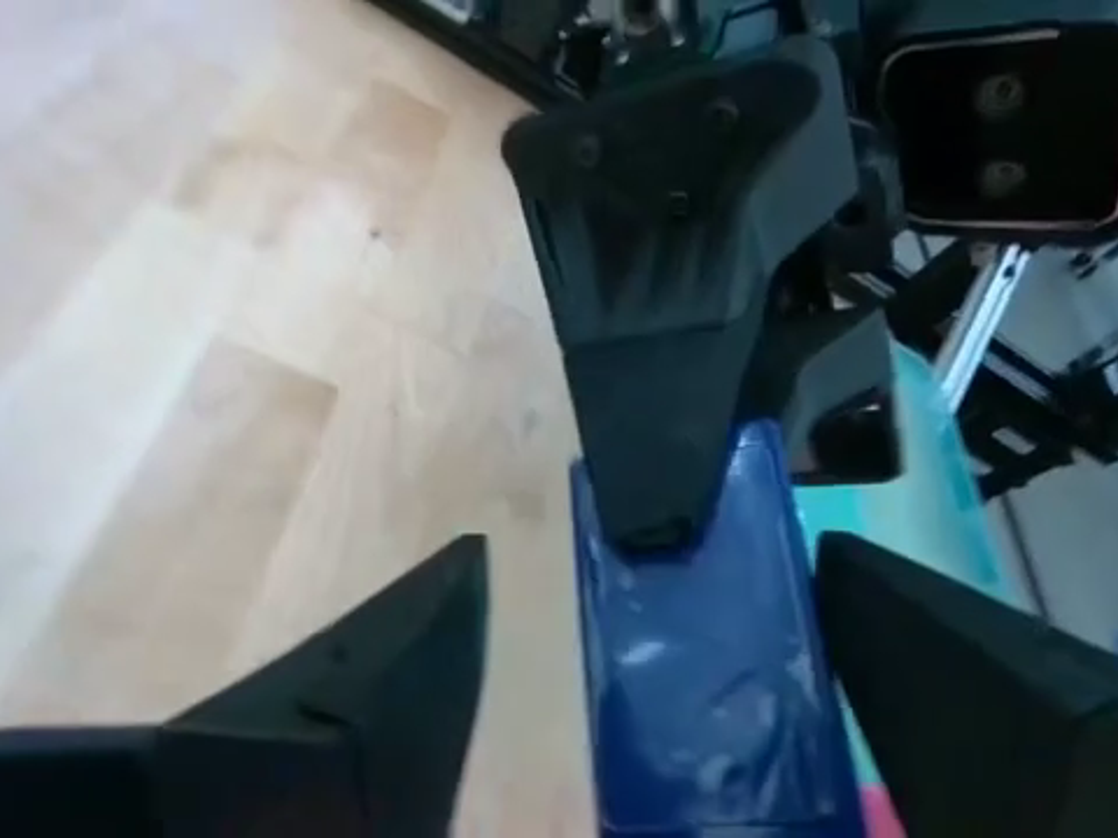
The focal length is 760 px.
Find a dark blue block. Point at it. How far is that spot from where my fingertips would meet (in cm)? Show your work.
Where the fingertips would meet: at (649, 559), depth ≈ 11.0 cm
Dark blue block: at (716, 718), depth ≈ 9.9 cm
Forward = object depth - fingertip depth = 9.9 - 11.0 = -1.1 cm
Right of the fingertips ≈ 0.8 cm
Down from the fingertips ≈ 1.9 cm
Total distance = √(forward² + right² + down²) = √((-1.1)² + 0.8² + 1.9²) = 2.3 cm
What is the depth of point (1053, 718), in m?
0.060
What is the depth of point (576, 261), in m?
0.130
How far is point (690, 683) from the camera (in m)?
0.101
